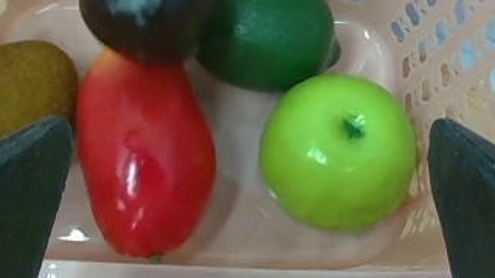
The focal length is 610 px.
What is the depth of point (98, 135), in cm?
28.1
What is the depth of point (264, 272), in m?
0.165
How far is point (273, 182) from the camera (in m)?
0.308
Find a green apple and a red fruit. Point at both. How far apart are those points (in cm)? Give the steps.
Green apple: at (337, 149), depth ≈ 28.6 cm
Red fruit: at (143, 152), depth ≈ 27.2 cm
Offset across the image ≈ 8.9 cm
Depth offset = 28.6 - 27.2 = 1.4 cm
Straight-line distance = √(offset across the image² + depth offset²) = √(8.9² + 1.4²) = 9.0 cm
